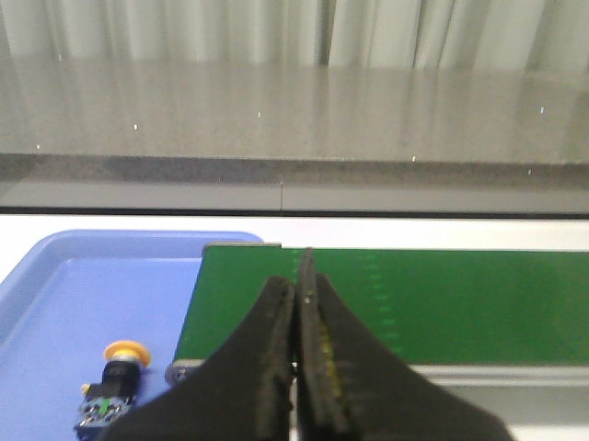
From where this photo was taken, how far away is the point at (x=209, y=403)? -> About 2.5 inches from the camera.
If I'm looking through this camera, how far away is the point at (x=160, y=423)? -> Around 2.3 inches.
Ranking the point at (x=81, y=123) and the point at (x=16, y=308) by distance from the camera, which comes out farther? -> Looks like the point at (x=81, y=123).
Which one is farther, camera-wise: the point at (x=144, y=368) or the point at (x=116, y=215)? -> It's the point at (x=116, y=215).
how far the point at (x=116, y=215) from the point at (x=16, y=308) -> approx 8.1 inches
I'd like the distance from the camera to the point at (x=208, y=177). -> Estimated at 23.9 inches.
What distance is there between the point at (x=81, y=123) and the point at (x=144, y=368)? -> Roughly 17.1 inches.
